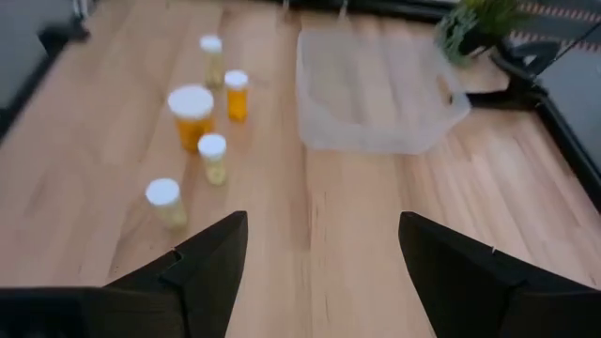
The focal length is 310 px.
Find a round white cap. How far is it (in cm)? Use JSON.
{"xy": [237, 78], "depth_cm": 34.6}
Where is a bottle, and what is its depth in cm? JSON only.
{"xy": [211, 145], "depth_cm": 28.9}
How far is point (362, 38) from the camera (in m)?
0.541
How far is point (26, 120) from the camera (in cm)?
34.2
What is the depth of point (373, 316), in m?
0.286
